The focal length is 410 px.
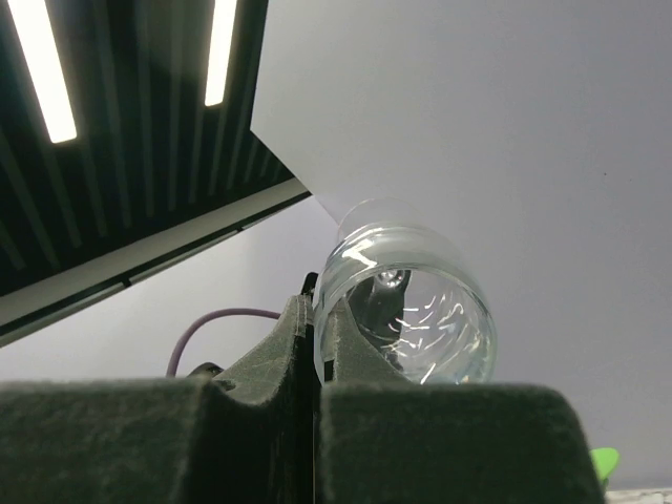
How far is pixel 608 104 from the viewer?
517 millimetres

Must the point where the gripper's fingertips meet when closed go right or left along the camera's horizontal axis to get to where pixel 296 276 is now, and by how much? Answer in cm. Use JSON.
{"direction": "left", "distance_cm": 9.4}

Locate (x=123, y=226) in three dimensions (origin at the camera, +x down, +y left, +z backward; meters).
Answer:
(-0.180, 1.350, -2.555)

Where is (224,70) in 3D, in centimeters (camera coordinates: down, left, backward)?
(-92.4, 57.8, -205.0)

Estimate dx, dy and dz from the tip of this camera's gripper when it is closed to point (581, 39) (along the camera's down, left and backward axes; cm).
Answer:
(-28.8, -30.6, -35.6)

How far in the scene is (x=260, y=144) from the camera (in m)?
2.87

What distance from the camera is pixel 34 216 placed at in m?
2.03

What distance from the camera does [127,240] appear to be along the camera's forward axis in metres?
2.71

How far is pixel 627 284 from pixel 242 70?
213.8 centimetres

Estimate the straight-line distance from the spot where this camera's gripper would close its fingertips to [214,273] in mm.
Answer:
812

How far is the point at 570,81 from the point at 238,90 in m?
2.10

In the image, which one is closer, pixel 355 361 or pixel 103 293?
pixel 355 361

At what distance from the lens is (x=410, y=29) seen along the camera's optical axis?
0.66 meters

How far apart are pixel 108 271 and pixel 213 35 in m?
1.61

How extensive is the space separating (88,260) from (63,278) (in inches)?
6.95

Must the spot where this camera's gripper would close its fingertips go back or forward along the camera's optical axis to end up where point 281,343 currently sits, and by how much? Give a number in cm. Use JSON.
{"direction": "back", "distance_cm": 5.1}

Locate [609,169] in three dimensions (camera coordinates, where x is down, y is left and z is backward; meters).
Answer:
(-0.116, -0.366, -0.552)

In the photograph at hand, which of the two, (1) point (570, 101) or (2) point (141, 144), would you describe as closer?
(1) point (570, 101)

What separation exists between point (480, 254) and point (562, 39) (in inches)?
14.98

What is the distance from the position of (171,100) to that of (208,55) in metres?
0.30

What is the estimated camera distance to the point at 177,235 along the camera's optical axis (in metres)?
2.91

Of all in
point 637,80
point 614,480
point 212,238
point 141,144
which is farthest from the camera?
point 212,238

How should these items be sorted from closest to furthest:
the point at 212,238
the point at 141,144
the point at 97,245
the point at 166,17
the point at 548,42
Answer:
1. the point at 548,42
2. the point at 166,17
3. the point at 141,144
4. the point at 97,245
5. the point at 212,238

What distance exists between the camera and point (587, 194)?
0.59 metres

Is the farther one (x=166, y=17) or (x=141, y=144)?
(x=141, y=144)

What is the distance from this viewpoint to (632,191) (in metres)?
0.54

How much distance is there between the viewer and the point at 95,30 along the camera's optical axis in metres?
1.54
